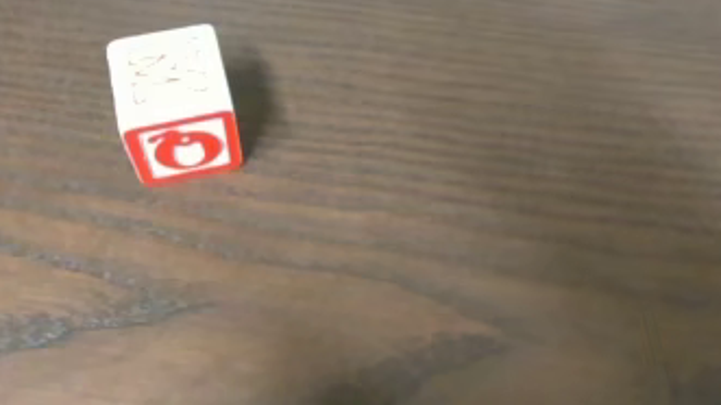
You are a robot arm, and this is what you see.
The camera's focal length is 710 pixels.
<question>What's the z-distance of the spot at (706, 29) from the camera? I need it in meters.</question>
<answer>0.245</answer>
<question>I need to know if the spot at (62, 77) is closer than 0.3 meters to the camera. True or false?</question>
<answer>True.</answer>
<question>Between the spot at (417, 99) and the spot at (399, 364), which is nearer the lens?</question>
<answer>spot at (399, 364)</answer>
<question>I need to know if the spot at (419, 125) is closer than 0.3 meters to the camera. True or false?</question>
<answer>True.</answer>
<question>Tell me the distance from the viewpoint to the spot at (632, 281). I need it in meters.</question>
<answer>0.198</answer>
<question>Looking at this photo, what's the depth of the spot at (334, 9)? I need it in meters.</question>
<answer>0.241</answer>
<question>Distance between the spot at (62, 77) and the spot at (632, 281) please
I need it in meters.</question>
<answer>0.183</answer>
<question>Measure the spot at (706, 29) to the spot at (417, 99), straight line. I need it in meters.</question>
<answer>0.107</answer>
